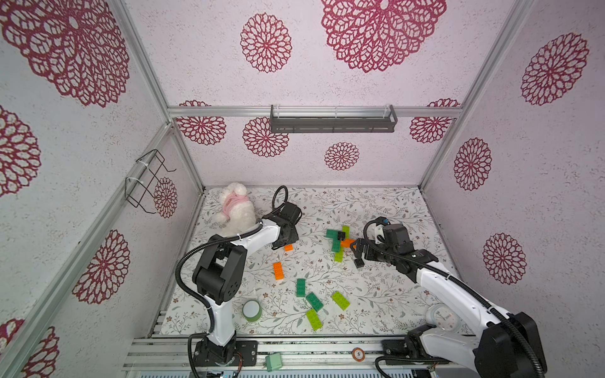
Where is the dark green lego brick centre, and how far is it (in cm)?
(333, 234), 101.1 cm
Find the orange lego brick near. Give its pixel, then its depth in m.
(278, 266), 0.937 m
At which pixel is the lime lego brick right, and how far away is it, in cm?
(346, 229), 103.5 cm
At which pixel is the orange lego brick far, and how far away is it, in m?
(346, 243), 0.977 m
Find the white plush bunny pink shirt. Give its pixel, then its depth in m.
(237, 214), 1.033 m
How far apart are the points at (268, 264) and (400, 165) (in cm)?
81.1
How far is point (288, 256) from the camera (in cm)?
98.5
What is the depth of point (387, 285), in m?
0.905
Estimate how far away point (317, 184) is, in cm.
127.9
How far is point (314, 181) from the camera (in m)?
1.269
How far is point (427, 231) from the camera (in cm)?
107.0
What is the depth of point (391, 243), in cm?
67.0
